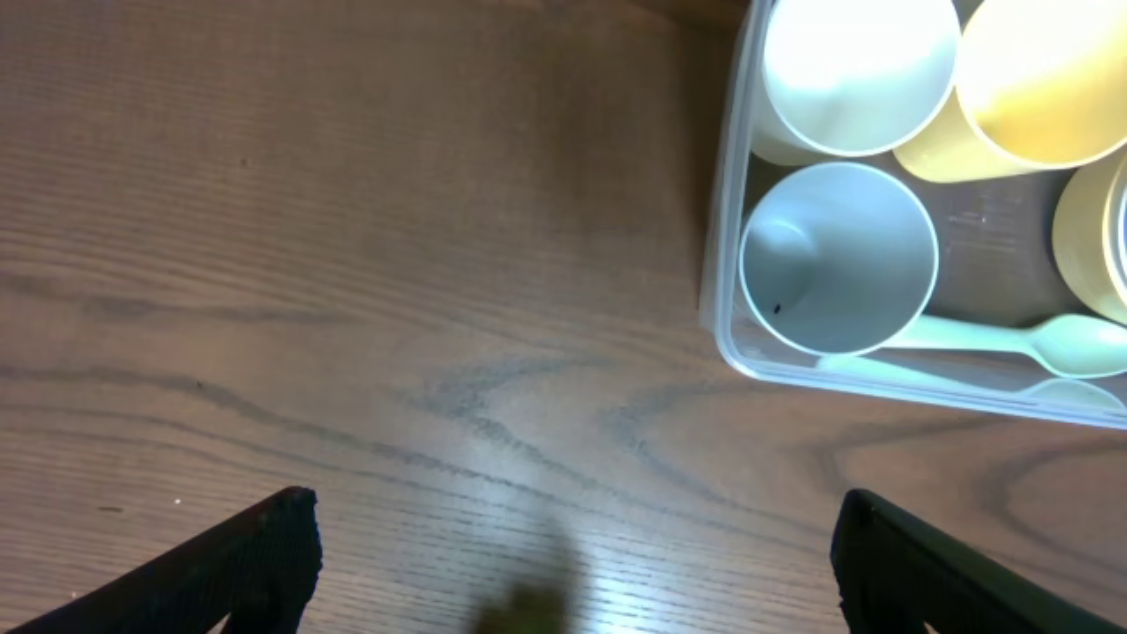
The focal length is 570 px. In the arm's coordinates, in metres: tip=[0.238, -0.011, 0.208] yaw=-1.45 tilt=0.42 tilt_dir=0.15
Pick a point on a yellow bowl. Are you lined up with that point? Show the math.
Yellow bowl: pixel (1089, 249)
Spot straight below the gripper: (569, 364)
Offset right in the picture ≈ 0.244 m
Offset up in the picture ≈ 0.062 m
Picture right, in the arm's axes = (cos(yaw), sin(yaw)) = (cos(-1.45), sin(-1.45)) = (0.121, -0.993)
Picture up, in the arm's axes = (-sin(yaw), cos(yaw)) = (0.993, 0.121)
Move = offset right · picture right + offset up · picture up = 0.244 · (0.121, -0.993) + 0.062 · (0.993, 0.121) = (0.091, -0.235) m
Target = tip + move = (0.238, -0.011) + (0.091, -0.235) = (0.329, -0.246) m
Distance to move = √(0.091² + (-0.235)²) = 0.252 m
Lined up (within 0.02 m)? 0.252 ≥ 0.02, so no
